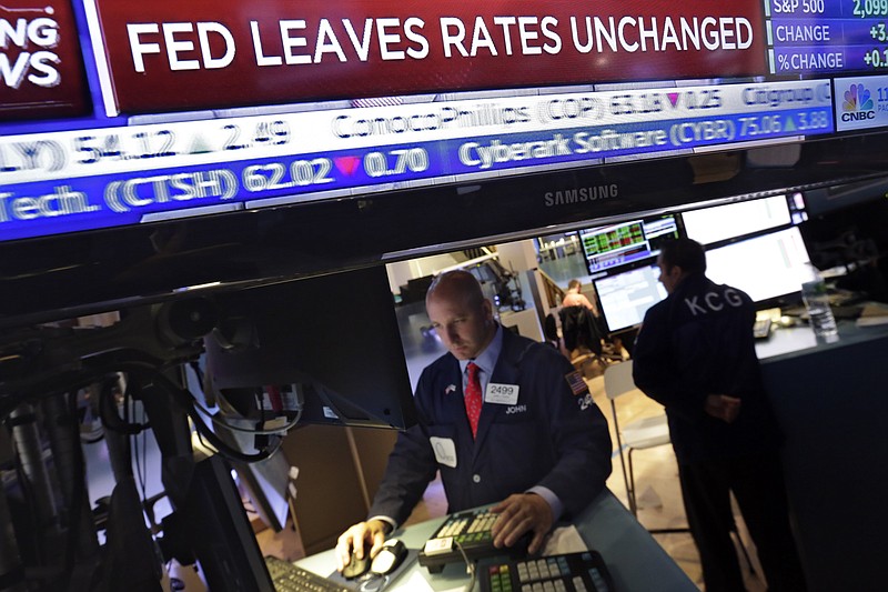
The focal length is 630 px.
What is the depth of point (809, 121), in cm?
70.4
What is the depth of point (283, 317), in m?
0.710
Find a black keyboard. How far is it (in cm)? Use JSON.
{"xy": [465, 540], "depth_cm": 112.1}
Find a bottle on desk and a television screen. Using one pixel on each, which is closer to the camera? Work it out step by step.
Bottle on desk: at (819, 307), depth ≈ 202.4 cm
Television screen: at (736, 219), depth ≈ 269.6 cm
Depths: 202.4 < 269.6
Closer to the camera: bottle on desk
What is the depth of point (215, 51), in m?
0.527
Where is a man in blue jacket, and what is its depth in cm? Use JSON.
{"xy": [492, 440], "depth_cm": 142.5}
